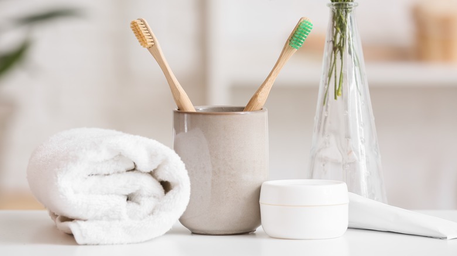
How long do you think the white cosmetic jar is?
[a] 0.069 m
[b] 0.132 m
[c] 0.036 m
[d] 0.251 m
a
How far do you reckon the terry cloth towel at pixel (109, 185) is from the beige ceramic cup at pixel (223, 167)?
[a] 0.199 m
[b] 0.094 m
b
What does the beige ceramic cup measure across?
[a] 0.120 m
[b] 0.037 m
[c] 0.216 m
[d] 0.066 m
d
what depth is the white cosmetic jar at
[a] 0.697 m
[b] 0.333 m
a
